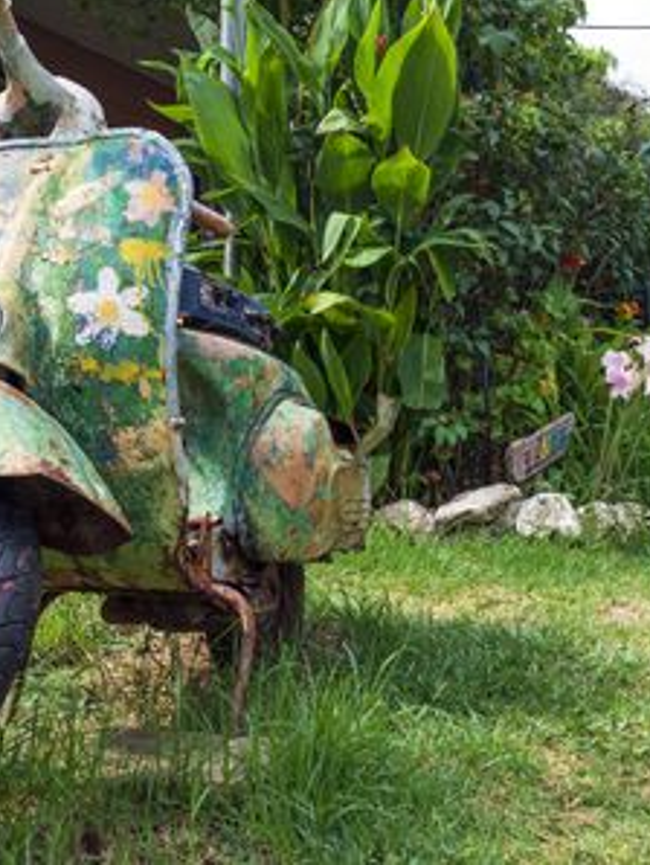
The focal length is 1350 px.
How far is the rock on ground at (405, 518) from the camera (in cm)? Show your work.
Edge pixels: (375, 518), (434, 518)
Actual size ~ 22.0 cm
Size in the image = 434 - 375 = 59 px
Distance = focal length * actual size / size in the image = 1350 * 22.0 / 59 = 503.4 cm
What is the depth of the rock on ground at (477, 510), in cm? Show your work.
Edge pixels: (431, 518), (522, 495)
Actual size ~ 35.1 cm
Size in the image = sqrt((522 - 431)**2 + (518 - 495)**2) = 94 px
Distance = focal length * actual size / size in the image = 1350 * 35.1 / 94 = 504.1 cm
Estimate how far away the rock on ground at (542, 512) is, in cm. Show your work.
Edge pixels: (510, 522), (582, 525)
Actual size ~ 27.1 cm
Size in the image = sqrt((582 - 510)**2 + (525 - 522)**2) = 72 px
Distance = focal length * actual size / size in the image = 1350 * 27.1 / 72 = 508.1 cm
